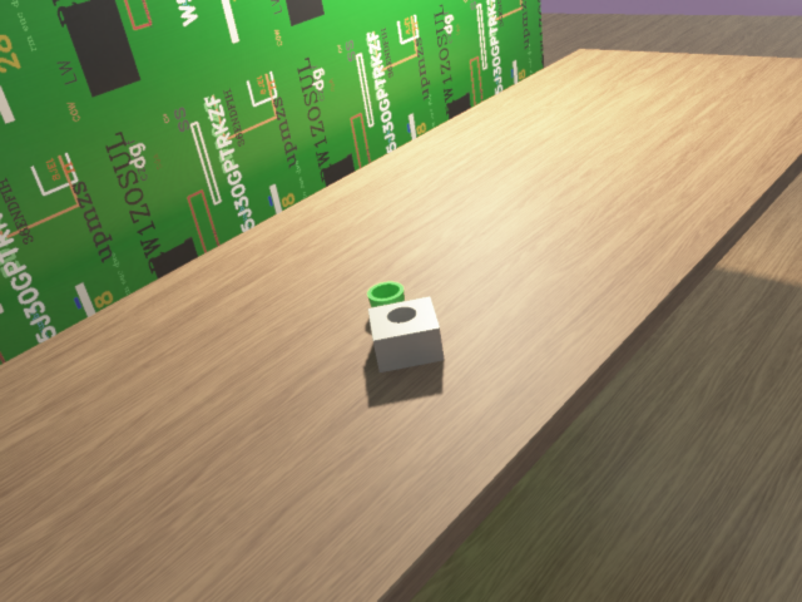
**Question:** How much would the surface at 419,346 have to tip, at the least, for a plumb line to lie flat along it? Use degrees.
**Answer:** 0

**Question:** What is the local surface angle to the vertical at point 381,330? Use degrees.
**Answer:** 90

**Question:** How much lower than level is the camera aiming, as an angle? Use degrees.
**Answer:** 31

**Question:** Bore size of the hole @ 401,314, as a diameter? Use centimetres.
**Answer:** 3.1

